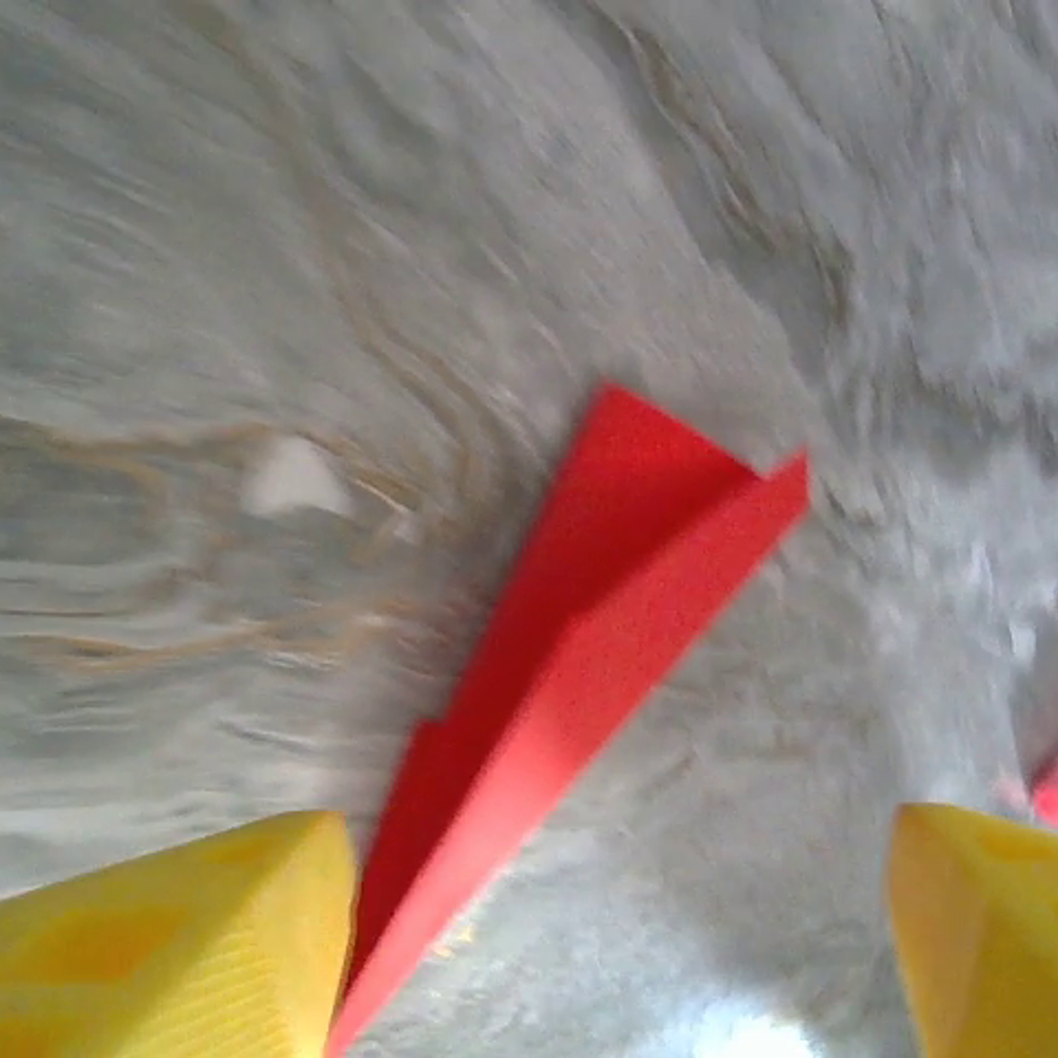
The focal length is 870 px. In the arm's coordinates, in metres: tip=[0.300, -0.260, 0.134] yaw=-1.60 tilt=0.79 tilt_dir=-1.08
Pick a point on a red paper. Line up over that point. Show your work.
Red paper: pixel (653, 523)
Where the gripper would land: (249, 659)
Offset right in the picture ≈ 0.104 m
Offset up in the picture ≈ 0.024 m
Picture right, in the arm's axes = (cos(yaw), sin(yaw)) = (cos(-1.60), sin(-1.60)) = (-0.029, -1.000)
Picture up, in the arm's axes = (-sin(yaw), cos(yaw)) = (1.000, -0.029)
Move = offset right * picture right + offset up * picture up = 0.104 * (-0.029, -1.000) + 0.024 * (1.000, -0.029) = (0.021, -0.105) m
Target = tip + move = (0.300, -0.260) + (0.021, -0.105) = (0.321, -0.365) m
Length of the move = sqrt(0.021^2 + (-0.105)^2) = 0.107 m
Lined up to begin with (within 0.02 m)? 0.107 >= 0.02, so no
